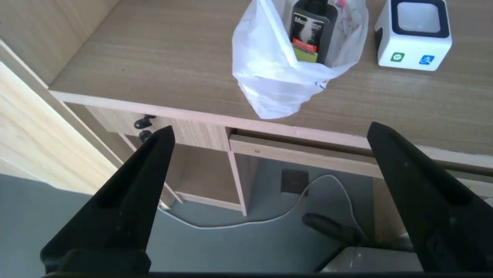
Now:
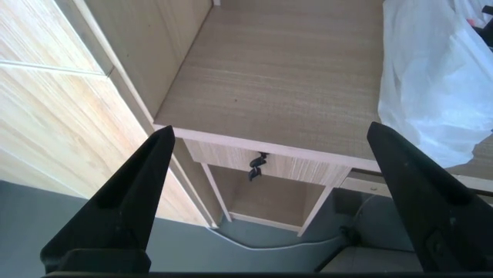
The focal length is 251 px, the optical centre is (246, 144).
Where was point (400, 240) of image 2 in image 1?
[341, 218]
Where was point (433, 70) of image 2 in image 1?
[248, 30]
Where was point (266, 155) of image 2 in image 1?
[153, 118]
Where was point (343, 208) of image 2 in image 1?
[289, 187]
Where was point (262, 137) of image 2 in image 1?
[136, 99]
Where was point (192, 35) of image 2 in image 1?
[99, 16]
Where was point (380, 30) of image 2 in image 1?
hidden
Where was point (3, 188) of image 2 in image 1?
out of view
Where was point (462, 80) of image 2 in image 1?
[260, 36]
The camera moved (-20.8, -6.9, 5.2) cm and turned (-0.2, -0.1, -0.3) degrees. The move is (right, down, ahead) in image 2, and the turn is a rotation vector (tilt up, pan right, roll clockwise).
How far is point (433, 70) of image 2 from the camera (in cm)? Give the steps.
In image 1: (248, 30)
Lens distortion: small
Without the rotation = (248, 30) rotated by (0.2, 0.1, 0.3) degrees = (249, 29)
Disparity in x = 249 - 433 = -184 px
Pixels from centre = 249 - 246 = 3 px
Depth = (focal length * move right - pixels from centre * move ahead) / disparity = (251 * (-20.8) - 3 * 5.2) / (-184) = (-5220.8 - 15.6) / (-184) = -5236.4 / (-184) = 28.5 cm
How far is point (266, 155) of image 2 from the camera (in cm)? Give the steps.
In image 1: (153, 118)
Lens distortion: small
Without the rotation = (153, 118) rotated by (0.2, 0.1, 0.3) degrees = (154, 117)
Disparity in x = 154 - 266 = -112 px
Pixels from centre = 154 - 246 = -92 px
Depth = (focal length * move right - pixels from centre * move ahead) / disparity = (251 * (-20.8) - (-92) * 5.2) / (-112) = (-5220.8 - (-478.4)) / (-112) = -4742.4 / (-112) = 42.3 cm
